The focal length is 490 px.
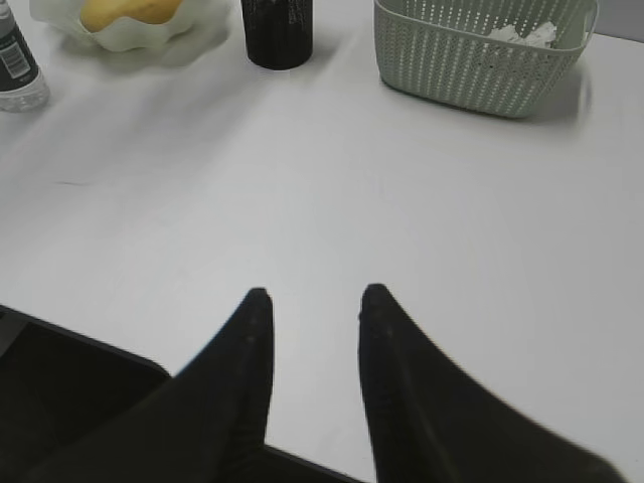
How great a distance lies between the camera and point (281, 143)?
0.481 m

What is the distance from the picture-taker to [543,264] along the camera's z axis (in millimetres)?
401

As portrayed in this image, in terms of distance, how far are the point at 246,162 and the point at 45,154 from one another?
18.6 cm

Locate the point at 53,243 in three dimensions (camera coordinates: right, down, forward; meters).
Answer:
(-0.220, 0.016, 0.405)

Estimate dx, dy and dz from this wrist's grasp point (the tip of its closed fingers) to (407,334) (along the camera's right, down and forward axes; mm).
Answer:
(17, -4, -28)

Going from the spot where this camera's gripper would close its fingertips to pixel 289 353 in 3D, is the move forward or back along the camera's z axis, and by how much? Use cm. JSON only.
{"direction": "forward", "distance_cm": 23.0}

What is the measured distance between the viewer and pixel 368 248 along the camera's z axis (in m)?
0.408

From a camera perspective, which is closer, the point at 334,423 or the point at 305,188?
the point at 334,423

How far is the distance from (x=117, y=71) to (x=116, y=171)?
15.1 cm

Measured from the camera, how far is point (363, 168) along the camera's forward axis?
1.519ft

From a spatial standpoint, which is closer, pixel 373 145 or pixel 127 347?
pixel 127 347

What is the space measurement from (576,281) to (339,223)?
0.193 m

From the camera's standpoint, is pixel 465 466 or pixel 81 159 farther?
pixel 81 159

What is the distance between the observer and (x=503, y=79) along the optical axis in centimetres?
46.7

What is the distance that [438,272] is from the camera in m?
0.395

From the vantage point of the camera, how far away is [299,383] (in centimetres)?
33.9

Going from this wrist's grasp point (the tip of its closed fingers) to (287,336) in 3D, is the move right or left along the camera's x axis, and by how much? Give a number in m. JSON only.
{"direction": "left", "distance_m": 0.025}

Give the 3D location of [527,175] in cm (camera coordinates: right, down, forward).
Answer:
(18.9, -4.4, 46.1)

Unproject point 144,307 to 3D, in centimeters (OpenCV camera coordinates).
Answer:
(-13.4, 6.3, 37.2)

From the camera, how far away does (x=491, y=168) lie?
0.466 meters

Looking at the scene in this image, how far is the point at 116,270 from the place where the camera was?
1.283 feet

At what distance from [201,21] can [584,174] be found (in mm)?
461

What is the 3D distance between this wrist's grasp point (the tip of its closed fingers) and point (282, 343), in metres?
0.244

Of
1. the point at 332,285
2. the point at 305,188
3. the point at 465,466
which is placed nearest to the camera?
the point at 465,466

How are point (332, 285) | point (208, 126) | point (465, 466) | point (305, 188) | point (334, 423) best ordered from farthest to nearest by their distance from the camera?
point (208, 126) > point (305, 188) > point (332, 285) > point (334, 423) > point (465, 466)

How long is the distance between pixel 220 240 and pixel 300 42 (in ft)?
0.846

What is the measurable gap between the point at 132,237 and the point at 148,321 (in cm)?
8.0
